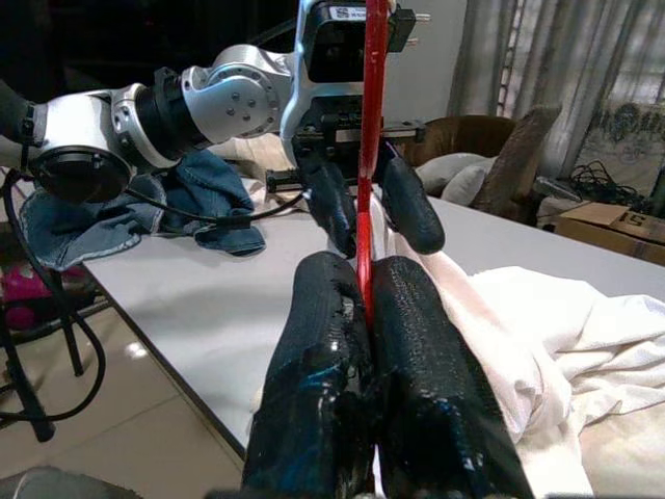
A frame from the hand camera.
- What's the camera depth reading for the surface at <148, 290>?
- 21.0 in
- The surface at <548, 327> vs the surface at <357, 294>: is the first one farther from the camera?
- yep
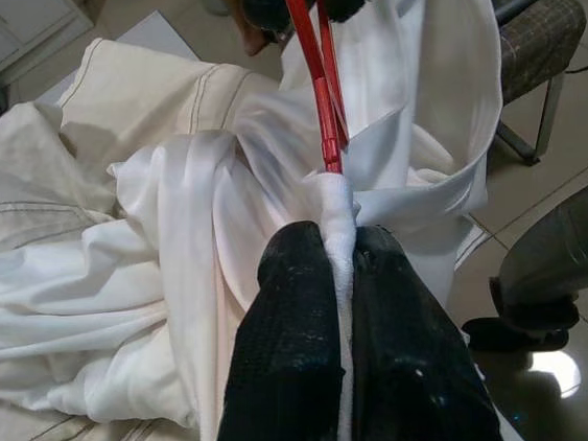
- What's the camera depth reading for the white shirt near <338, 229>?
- 3.3 in
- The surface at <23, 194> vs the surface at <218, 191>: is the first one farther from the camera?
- yep
